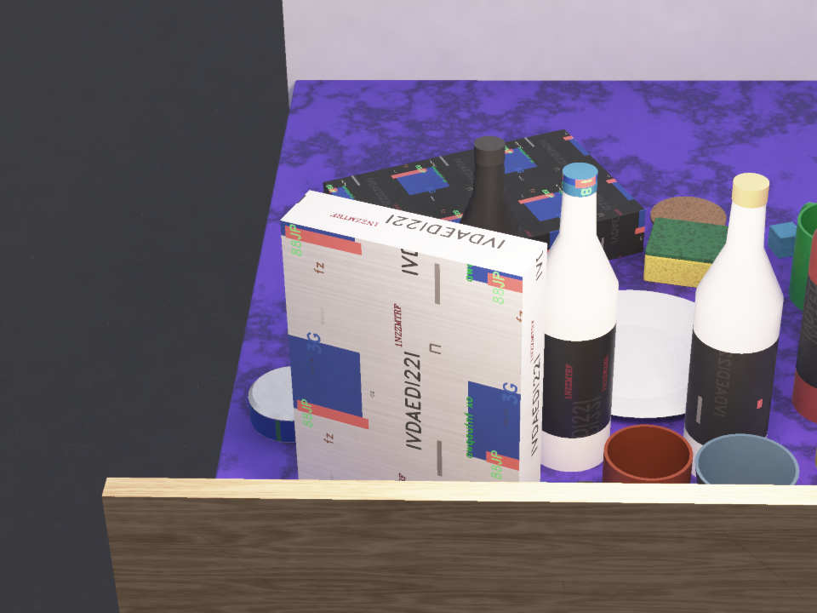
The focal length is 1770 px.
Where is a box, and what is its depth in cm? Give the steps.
Pixel: (412, 345)
Endpoints: (289, 335), (544, 338)
Apparent span = sqrt((544 - 289)**2 + (338 - 335)**2) = 255 px
Actual span ~ 22.1 cm
Depth = focal length * actual span / apparent span = 1770 * 22.1 / 255 = 153.4 cm
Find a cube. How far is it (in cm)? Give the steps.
Pixel: (782, 239)
Endpoints: (779, 258), (783, 223)
Apparent span = sqrt((783 - 779)**2 + (258 - 223)**2) = 35 px
Actual span ~ 3.9 cm
Depth = focal length * actual span / apparent span = 1770 * 3.9 / 35 = 197.2 cm
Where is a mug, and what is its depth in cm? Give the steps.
Pixel: (802, 253)
Endpoints: (796, 307), (809, 203)
Apparent span = sqrt((809 - 796)**2 + (307 - 203)**2) = 105 px
Actual span ~ 11.0 cm
Depth = focal length * actual span / apparent span = 1770 * 11.0 / 105 = 185.4 cm
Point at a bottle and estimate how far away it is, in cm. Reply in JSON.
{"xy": [578, 332], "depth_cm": 156.2}
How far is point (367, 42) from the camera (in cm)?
228.3
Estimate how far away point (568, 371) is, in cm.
158.7
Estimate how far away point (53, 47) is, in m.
3.932
